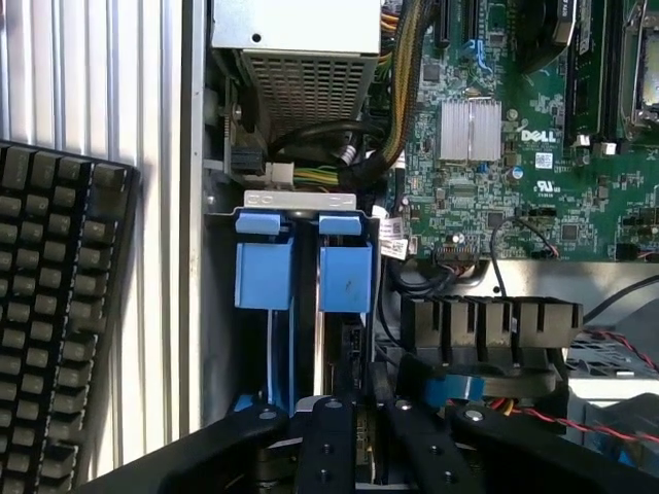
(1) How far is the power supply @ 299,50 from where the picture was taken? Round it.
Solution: Around 15 cm.
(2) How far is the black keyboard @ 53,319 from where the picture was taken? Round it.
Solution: Around 29 cm.
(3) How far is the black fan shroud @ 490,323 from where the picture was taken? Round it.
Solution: Around 23 cm.
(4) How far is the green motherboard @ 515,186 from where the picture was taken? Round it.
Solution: Around 30 cm.
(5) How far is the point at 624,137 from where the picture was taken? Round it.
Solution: Around 30 cm.
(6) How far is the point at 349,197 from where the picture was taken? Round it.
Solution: Around 16 cm.
